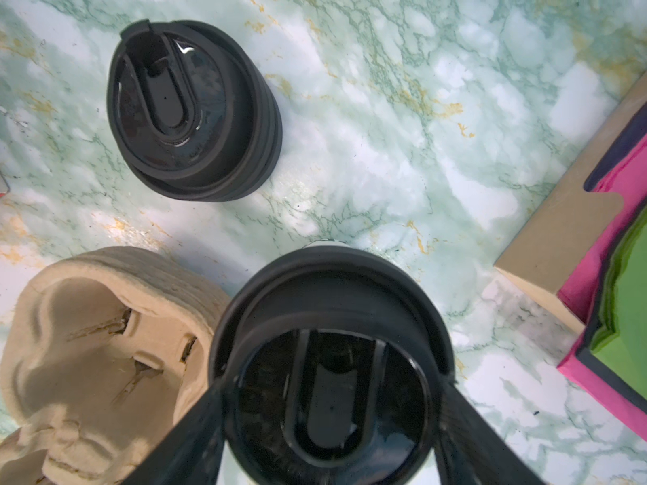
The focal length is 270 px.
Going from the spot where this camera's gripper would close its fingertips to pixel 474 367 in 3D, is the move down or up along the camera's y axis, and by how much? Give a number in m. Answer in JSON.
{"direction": "down", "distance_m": 0.045}

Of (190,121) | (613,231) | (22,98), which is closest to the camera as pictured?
(190,121)

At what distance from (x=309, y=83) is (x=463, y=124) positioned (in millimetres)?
109

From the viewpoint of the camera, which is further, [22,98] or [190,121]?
[22,98]

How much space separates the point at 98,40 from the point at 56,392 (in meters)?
0.205

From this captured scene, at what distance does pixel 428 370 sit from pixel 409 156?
0.146m

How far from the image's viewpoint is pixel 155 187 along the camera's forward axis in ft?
0.504

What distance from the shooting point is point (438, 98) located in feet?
0.598

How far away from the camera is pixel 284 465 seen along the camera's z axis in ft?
0.293

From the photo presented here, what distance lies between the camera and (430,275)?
0.204m

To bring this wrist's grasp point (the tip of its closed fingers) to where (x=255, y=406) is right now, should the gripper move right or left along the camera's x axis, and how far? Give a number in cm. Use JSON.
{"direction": "left", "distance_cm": 2.1}

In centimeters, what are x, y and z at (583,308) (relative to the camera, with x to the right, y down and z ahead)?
(15.2, 3.6, 15.7)

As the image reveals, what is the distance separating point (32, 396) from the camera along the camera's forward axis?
148mm

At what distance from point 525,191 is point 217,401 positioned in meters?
0.223

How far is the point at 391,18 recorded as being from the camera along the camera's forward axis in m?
0.174

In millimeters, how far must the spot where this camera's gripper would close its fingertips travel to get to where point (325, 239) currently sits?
115

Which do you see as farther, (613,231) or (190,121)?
(613,231)

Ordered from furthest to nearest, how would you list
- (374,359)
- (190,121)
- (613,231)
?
(613,231) > (190,121) > (374,359)

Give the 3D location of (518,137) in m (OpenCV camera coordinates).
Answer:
(0.136, -0.069, 0.186)

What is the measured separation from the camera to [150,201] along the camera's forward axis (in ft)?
0.642

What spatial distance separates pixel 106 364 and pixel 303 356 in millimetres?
172

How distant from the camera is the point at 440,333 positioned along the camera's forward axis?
0.298 ft

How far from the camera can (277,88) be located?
0.596 ft

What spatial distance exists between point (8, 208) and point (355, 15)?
0.900 feet

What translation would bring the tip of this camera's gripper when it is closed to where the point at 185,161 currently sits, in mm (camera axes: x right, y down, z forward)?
(-71, -87, 43)

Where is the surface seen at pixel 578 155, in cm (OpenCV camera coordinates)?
(18.1, -5.8, 18.8)

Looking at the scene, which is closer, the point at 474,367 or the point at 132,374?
the point at 132,374
